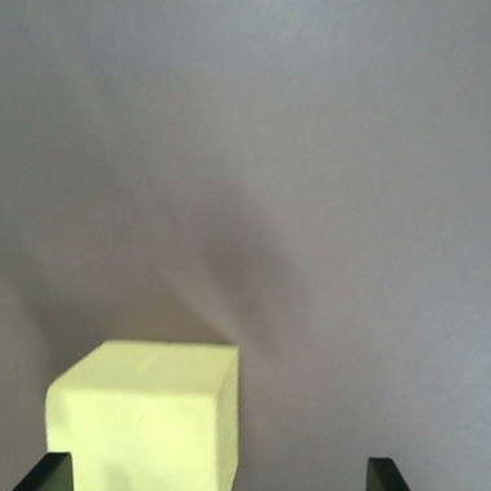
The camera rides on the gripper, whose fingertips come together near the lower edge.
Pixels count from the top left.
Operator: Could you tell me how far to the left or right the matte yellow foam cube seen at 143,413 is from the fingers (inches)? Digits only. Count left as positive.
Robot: 1.1
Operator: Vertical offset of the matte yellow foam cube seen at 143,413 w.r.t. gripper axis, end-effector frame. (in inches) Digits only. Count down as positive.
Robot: -0.8
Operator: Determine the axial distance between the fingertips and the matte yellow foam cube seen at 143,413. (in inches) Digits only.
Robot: 0.5
